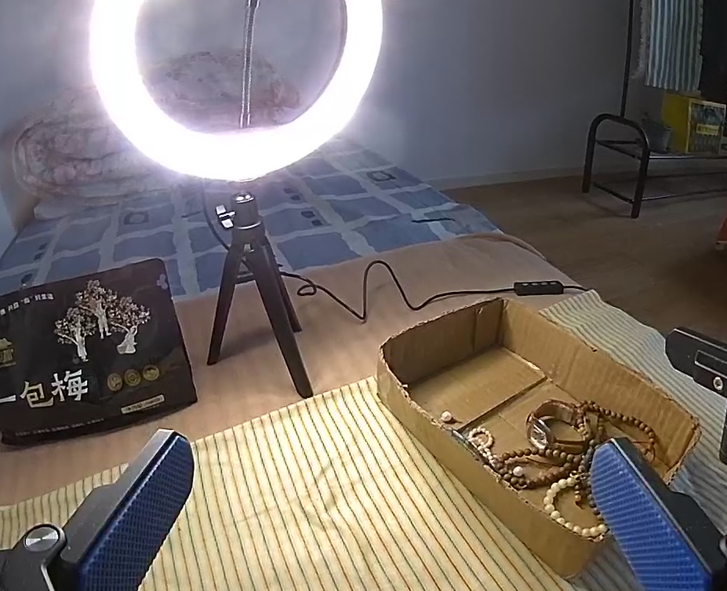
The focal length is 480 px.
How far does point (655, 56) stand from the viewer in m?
1.58

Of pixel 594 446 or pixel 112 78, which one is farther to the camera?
pixel 594 446

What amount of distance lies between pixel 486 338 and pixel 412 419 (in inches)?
6.38

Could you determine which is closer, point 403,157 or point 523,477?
point 523,477

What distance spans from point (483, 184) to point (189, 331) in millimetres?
1780

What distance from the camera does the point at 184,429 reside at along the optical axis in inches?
17.30

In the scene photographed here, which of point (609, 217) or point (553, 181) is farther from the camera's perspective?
point (553, 181)

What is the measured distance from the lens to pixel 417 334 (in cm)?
46.3

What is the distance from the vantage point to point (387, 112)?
1790 millimetres

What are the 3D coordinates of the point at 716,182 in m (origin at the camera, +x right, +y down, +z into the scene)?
(2.078, -0.682, 2.256)

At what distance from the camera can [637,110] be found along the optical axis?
1859 millimetres

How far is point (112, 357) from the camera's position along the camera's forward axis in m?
0.42

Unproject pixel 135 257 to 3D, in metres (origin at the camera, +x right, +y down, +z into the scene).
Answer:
(-0.412, -0.068, 0.805)

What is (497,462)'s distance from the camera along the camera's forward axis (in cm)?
37.9

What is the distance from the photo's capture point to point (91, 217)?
1.01 m

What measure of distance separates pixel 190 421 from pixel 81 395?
0.11 m

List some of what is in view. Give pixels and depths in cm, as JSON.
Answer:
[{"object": "yellow striped cloth", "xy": [354, 559], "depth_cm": 31.6}, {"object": "tripod", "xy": [270, 300], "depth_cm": 46.7}, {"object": "black snack bag", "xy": [80, 355], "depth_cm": 40.8}, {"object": "shallow cardboard box", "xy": [550, 355], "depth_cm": 46.6}]

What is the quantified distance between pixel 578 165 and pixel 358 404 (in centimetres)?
220.5
